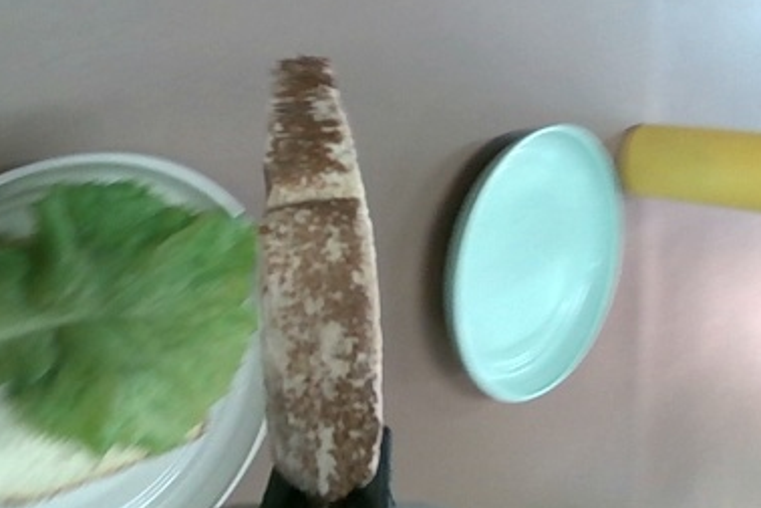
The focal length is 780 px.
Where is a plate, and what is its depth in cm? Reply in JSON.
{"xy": [534, 259], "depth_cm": 59.1}
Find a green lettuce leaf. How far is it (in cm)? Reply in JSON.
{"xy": [109, 321], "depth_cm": 32.8}
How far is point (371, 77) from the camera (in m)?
0.460
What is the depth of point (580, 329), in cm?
62.9
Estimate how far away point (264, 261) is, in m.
0.133
